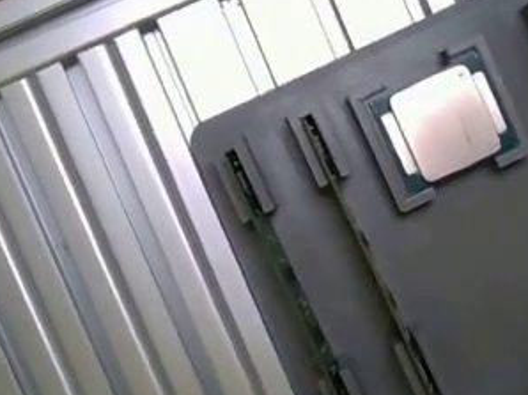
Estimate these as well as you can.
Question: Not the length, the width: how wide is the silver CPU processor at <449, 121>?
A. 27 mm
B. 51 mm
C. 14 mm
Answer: B

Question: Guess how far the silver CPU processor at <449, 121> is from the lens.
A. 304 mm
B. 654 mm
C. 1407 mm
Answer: A

